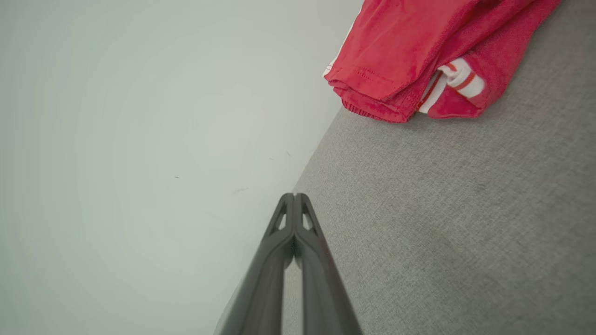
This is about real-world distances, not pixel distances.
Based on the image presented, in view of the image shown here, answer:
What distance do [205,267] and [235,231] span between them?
0.189m

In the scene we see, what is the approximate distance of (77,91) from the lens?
0.506 metres

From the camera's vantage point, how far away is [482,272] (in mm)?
121

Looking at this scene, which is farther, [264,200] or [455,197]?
[264,200]

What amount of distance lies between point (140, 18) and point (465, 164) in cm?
62.3

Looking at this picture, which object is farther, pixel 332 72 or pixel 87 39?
pixel 87 39

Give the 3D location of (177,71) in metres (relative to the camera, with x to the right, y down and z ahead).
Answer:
(-0.264, -0.253, 0.512)

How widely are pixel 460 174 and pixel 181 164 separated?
0.620 metres

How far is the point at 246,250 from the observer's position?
2.473 ft

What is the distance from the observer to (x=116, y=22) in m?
0.456

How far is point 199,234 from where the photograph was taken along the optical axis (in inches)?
28.12

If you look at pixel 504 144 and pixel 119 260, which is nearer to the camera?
pixel 504 144

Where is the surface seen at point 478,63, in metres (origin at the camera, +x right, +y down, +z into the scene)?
(0.114, -0.075, 0.137)

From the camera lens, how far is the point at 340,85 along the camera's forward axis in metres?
0.226

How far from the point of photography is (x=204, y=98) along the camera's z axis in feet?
1.778

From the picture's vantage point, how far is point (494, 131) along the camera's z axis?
13.9 cm

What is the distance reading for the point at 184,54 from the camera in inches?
19.61

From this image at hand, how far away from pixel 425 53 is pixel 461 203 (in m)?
0.105

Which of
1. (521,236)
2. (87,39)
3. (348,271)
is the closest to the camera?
(521,236)

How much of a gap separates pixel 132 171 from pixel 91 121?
0.146 m

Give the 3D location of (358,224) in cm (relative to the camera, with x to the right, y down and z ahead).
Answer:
(6.1, 3.9, 22.1)

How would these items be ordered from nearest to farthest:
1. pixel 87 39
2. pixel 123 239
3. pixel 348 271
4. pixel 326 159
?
1. pixel 348 271
2. pixel 326 159
3. pixel 87 39
4. pixel 123 239

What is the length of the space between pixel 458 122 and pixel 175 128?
587 mm
